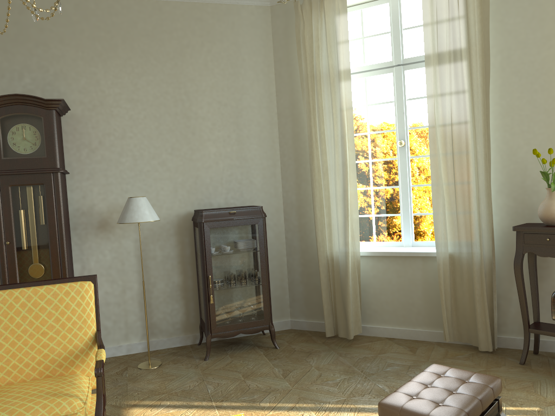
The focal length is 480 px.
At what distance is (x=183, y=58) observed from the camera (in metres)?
4.88

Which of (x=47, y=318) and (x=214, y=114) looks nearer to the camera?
(x=47, y=318)

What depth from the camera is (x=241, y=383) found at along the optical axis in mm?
3869

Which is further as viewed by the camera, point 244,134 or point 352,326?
point 244,134

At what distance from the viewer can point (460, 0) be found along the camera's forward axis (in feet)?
13.4

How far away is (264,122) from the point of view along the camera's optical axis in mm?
5141

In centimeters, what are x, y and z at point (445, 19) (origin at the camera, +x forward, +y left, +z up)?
(417, -146, 163)

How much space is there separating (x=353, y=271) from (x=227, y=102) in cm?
216

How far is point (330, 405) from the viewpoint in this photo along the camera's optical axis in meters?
3.37

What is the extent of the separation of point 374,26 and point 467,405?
396cm

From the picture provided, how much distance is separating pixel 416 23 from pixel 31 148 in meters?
3.76

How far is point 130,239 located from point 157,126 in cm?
115

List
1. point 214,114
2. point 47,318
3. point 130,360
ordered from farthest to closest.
point 214,114
point 130,360
point 47,318

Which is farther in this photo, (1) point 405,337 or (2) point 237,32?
(2) point 237,32

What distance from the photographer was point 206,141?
16.3 ft

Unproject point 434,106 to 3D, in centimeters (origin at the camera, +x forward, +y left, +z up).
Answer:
(426, -139, 90)

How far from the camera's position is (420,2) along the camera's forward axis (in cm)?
472

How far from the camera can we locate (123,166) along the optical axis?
4726 mm

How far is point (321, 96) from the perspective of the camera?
4.78 metres

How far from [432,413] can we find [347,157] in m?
2.89

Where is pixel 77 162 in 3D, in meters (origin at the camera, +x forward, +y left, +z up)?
(4.60, 1.92, 0.43)

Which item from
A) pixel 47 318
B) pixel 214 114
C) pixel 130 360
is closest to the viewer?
pixel 47 318

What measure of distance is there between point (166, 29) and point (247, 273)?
256 centimetres
